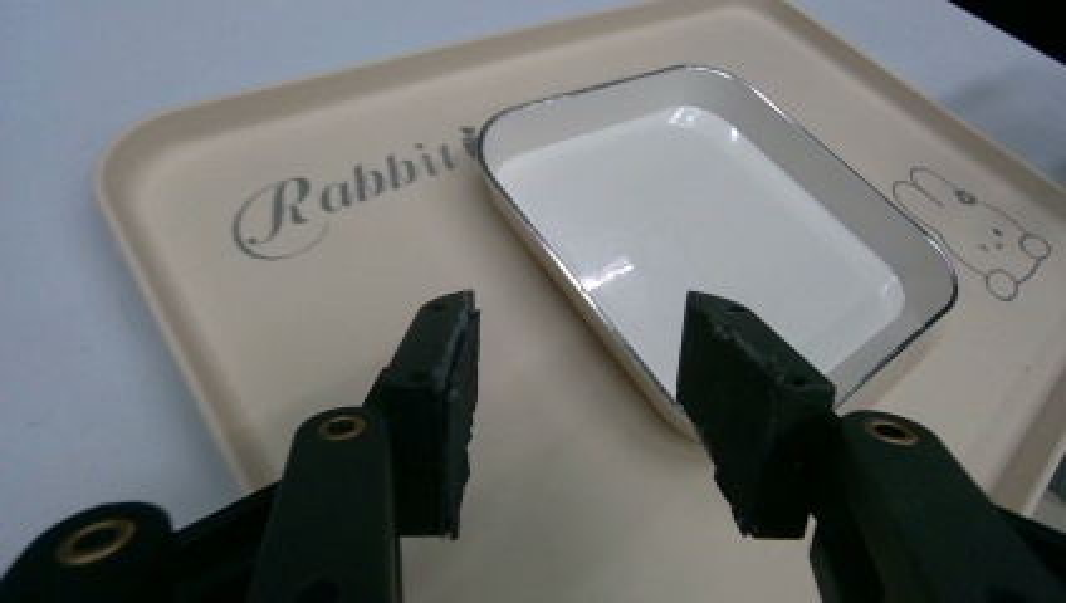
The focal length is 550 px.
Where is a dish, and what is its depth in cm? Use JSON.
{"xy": [705, 212], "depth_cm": 23.0}
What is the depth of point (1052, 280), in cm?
25.0
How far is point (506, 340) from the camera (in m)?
0.18
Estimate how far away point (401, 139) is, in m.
0.22
